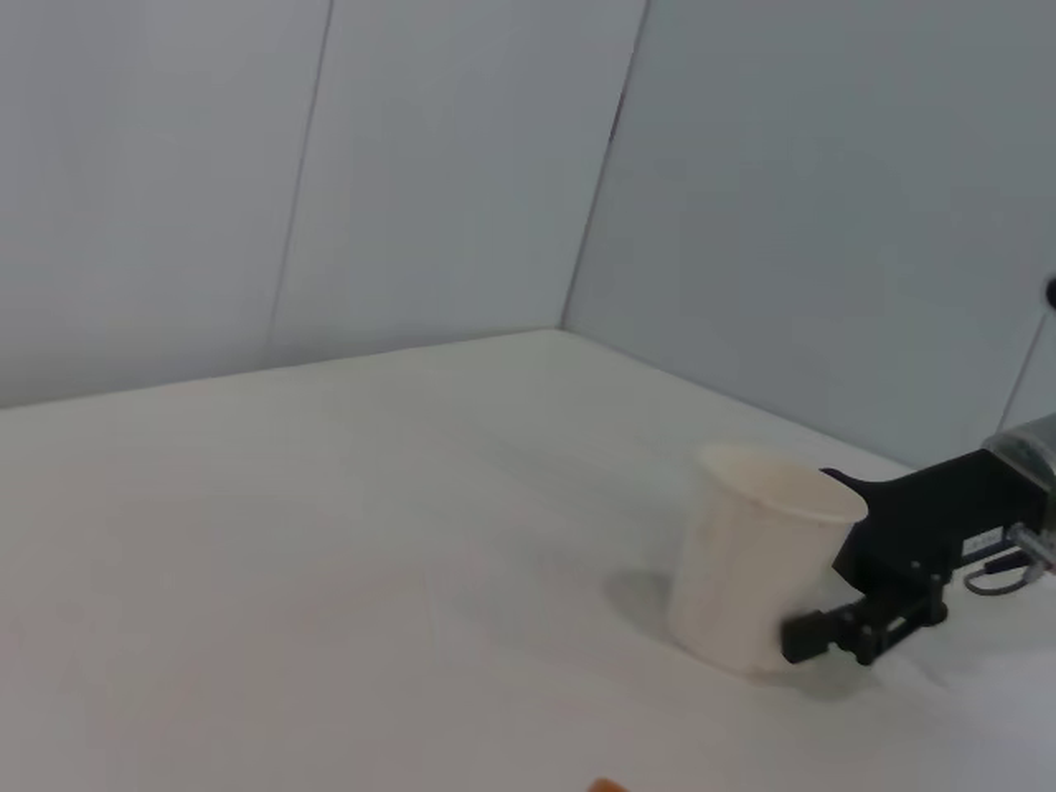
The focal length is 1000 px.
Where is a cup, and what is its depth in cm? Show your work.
Pixel: (743, 553)
Endpoints: (695, 656), (791, 459)
Size in pixels = √((791 − 695)² + (656 − 459)²) = 219 px
Physical size ≈ 9.9 cm
Depth = focal length × physical size / size in pixels = 1000 × 9.9 / 219 = 45.2 cm
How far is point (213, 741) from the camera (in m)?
0.30
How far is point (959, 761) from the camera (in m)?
0.42
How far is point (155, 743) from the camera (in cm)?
29.5
